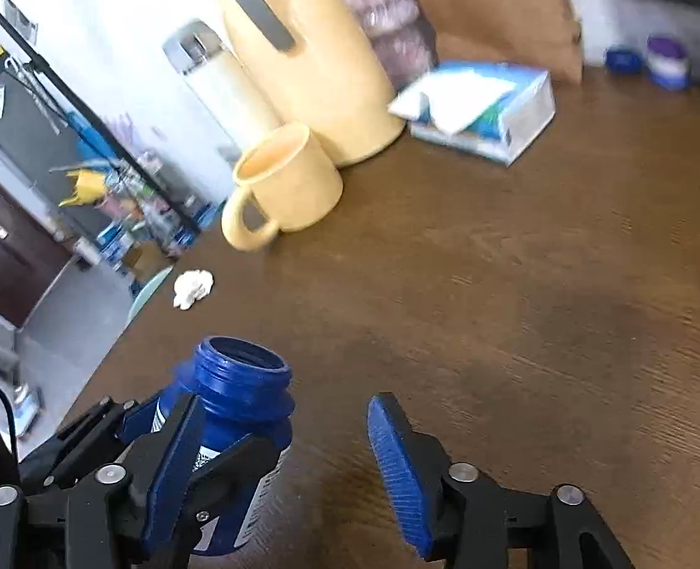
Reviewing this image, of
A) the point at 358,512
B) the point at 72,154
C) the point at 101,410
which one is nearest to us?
the point at 101,410

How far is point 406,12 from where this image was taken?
0.41 meters

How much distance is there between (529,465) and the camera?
172mm

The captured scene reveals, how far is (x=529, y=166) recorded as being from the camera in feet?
1.00

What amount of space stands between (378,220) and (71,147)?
2.55 metres

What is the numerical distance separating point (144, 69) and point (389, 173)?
3.715 ft

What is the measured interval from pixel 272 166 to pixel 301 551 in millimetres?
345

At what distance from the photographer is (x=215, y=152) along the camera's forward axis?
4.212 feet

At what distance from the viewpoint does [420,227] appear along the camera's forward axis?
31.8cm

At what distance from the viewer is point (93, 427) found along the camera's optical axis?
0.16m

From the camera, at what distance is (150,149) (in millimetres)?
1596

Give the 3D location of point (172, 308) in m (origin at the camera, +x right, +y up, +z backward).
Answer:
(-0.204, -0.028, -0.411)

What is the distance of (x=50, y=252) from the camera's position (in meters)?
3.22

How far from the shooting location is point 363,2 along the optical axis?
0.38 m

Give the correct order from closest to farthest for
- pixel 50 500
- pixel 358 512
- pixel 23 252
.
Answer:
pixel 50 500, pixel 358 512, pixel 23 252

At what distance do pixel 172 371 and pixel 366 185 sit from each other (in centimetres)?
27.3

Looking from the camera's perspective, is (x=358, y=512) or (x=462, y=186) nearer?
(x=358, y=512)

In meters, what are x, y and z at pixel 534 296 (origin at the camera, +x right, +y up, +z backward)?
(0.122, -0.007, -0.233)

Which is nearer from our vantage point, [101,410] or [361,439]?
[101,410]

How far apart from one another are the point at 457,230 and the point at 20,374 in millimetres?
3836

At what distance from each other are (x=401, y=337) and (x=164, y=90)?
1.26 meters

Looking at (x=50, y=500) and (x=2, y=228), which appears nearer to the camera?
(x=50, y=500)

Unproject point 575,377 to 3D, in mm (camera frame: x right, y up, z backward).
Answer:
(131, -51, -189)
